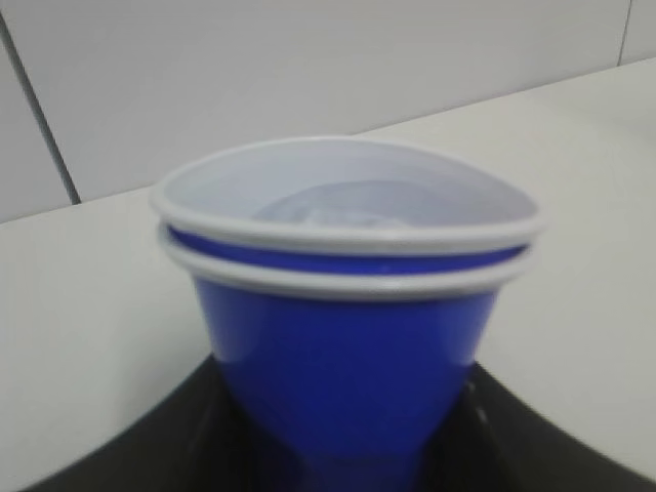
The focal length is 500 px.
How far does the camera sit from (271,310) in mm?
67

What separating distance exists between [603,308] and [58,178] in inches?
10.78

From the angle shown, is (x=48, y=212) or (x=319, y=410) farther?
(x=48, y=212)

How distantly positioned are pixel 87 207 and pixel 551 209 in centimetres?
24.7

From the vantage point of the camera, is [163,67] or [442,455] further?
[163,67]

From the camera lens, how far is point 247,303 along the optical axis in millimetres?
69

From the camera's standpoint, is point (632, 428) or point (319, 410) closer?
point (319, 410)

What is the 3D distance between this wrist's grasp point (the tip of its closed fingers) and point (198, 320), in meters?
0.10

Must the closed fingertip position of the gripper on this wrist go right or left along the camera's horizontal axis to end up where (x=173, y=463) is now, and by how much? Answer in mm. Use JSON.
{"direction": "left", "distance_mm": 23}

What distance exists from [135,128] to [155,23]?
0.06 m

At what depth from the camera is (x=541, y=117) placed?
0.33 m

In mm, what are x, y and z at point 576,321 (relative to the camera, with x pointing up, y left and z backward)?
(-33, -89, -182)

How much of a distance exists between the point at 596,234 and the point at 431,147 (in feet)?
0.38

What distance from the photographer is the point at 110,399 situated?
0.17 meters

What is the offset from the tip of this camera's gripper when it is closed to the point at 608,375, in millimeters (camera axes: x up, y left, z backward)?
(-15, -87, -42)

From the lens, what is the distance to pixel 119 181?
295 millimetres

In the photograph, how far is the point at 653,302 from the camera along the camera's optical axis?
18.6 cm

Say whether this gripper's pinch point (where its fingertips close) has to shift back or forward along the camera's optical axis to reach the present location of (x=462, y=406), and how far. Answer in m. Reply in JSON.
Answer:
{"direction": "back", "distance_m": 0.037}

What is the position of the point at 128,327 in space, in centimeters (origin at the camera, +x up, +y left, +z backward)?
(-3.9, 8.0, -20.3)

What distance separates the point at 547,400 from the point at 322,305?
12.2cm

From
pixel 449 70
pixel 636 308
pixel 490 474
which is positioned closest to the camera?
pixel 490 474

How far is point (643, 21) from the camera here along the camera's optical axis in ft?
1.26

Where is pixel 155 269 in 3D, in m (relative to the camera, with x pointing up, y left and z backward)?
(-0.018, 0.080, -0.233)

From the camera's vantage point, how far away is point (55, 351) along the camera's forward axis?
0.641ft

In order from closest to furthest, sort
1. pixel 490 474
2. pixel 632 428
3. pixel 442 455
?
pixel 490 474 < pixel 442 455 < pixel 632 428

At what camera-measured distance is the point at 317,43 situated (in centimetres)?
29.7

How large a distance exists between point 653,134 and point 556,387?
0.685 ft
